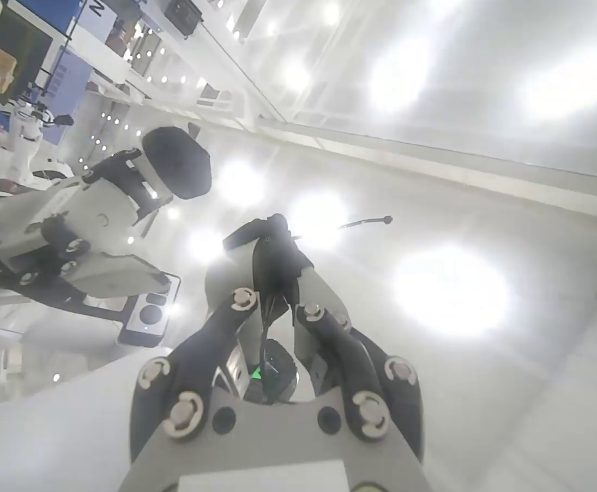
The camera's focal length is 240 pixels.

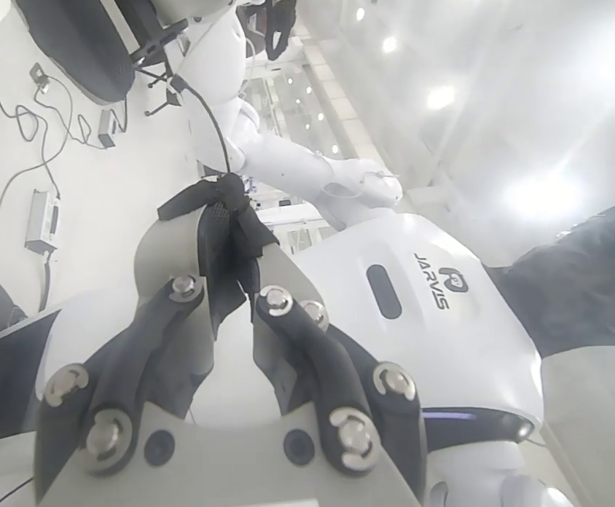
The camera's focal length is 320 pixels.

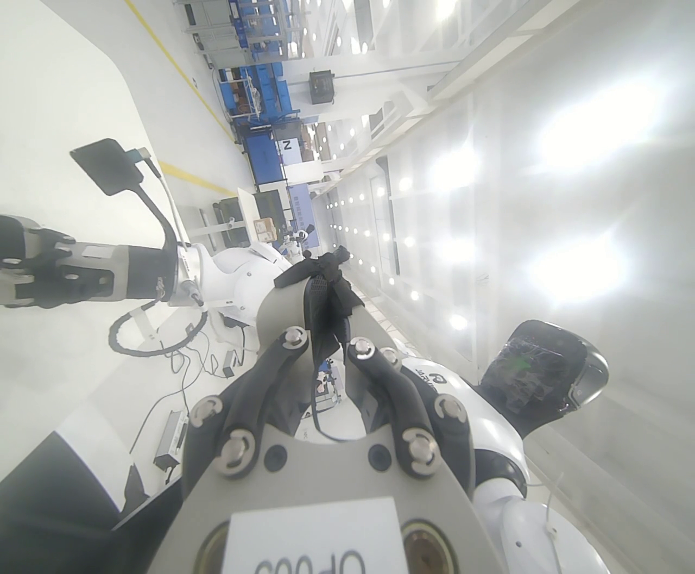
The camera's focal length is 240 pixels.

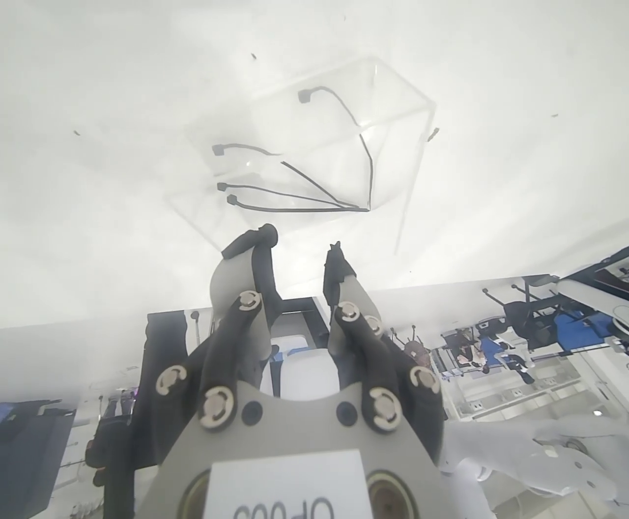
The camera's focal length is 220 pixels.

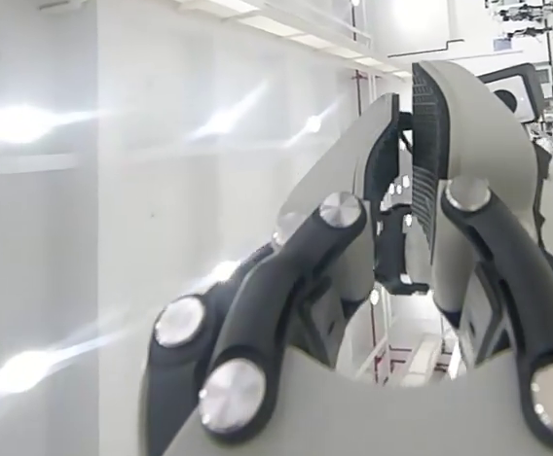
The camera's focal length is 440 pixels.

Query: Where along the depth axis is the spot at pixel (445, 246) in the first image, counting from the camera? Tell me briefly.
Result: It's about 4.15 m away.
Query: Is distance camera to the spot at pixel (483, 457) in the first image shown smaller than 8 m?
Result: Yes
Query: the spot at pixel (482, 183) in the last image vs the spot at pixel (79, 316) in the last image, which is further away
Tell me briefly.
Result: The spot at pixel (79, 316) in the last image is the more distant one.
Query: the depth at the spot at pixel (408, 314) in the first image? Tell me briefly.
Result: Roughly 4.29 m from the viewpoint.
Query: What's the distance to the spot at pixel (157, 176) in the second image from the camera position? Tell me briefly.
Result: Its depth is about 3.26 m.
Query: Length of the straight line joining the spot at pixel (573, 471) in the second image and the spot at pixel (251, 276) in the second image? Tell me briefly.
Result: It comes to 5.94 m.
